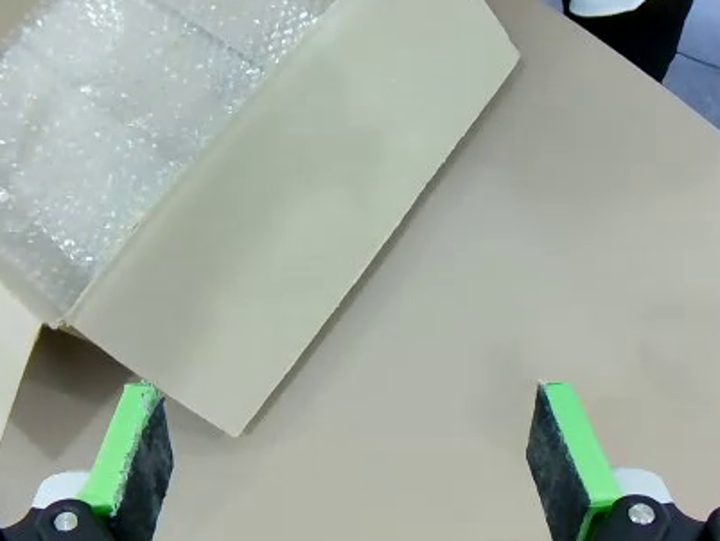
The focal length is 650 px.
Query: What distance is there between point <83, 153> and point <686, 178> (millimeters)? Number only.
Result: 448
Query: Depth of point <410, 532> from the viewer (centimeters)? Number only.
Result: 38.7
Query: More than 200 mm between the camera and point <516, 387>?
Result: yes
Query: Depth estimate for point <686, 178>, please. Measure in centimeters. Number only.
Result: 44.9
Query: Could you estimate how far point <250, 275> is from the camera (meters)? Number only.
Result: 0.371
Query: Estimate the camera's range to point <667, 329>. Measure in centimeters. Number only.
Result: 42.0
